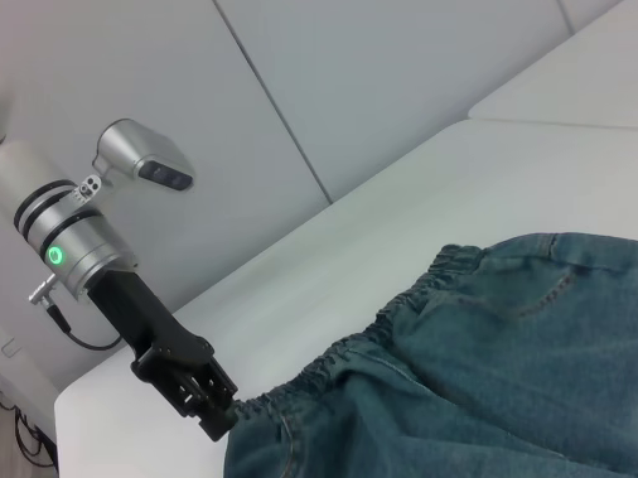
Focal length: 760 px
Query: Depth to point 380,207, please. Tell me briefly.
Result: About 86 cm.
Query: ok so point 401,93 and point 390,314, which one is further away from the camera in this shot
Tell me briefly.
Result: My answer is point 401,93.
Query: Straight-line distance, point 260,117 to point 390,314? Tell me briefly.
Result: Close to 37 cm.
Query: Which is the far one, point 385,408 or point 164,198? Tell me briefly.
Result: Point 164,198 is the farther one.
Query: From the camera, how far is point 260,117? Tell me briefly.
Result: Its depth is about 89 cm.
